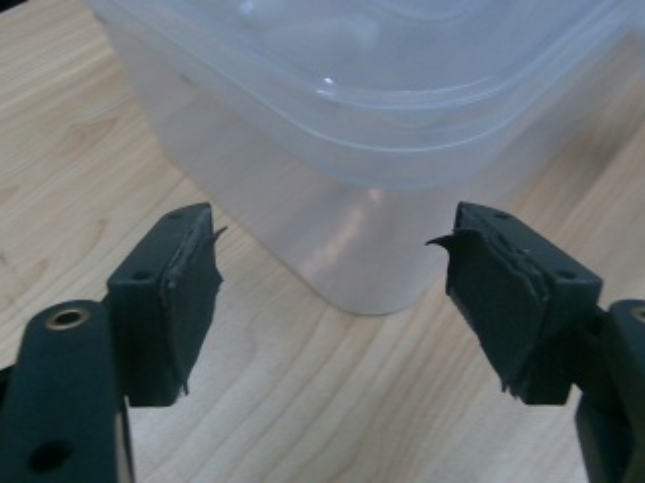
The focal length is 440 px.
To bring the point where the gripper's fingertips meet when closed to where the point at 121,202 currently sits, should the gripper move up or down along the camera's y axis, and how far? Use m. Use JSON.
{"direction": "up", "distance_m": 0.022}

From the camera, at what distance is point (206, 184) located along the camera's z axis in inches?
8.33

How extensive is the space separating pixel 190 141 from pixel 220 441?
12.8cm

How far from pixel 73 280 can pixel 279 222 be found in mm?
102

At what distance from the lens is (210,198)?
0.219 metres

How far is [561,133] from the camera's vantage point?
0.699ft

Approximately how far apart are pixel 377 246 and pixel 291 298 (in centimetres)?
5.8

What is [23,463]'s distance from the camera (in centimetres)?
4.7

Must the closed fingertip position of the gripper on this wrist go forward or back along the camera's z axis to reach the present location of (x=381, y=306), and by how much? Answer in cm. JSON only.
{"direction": "forward", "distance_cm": 6.7}

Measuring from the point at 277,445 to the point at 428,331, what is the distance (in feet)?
0.241

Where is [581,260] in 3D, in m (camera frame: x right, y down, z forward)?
(0.113, 0.008, 0.196)

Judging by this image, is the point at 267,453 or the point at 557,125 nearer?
the point at 267,453

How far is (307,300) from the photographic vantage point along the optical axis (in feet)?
0.615

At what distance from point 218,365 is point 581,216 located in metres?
0.177

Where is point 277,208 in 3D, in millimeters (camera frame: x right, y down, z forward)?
(-18, -13, 171)

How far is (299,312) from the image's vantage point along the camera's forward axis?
0.185 m

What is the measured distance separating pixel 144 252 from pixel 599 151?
0.236 meters

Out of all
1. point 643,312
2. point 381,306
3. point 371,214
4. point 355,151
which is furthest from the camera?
point 381,306

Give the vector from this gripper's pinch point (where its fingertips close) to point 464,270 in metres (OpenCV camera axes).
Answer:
(0.028, 0.005, -0.010)

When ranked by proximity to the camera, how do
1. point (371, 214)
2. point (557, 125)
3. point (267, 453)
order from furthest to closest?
point (557, 125)
point (267, 453)
point (371, 214)

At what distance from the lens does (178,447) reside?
15.6 cm

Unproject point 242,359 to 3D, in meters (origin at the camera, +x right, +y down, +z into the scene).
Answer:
(-0.032, 0.047, 0.174)

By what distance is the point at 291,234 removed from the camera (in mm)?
175

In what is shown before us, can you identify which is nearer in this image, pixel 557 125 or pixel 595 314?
pixel 595 314

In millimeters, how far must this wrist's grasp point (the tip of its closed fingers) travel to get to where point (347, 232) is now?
34

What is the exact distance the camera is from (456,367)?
171 mm

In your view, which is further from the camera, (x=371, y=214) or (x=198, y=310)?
(x=371, y=214)
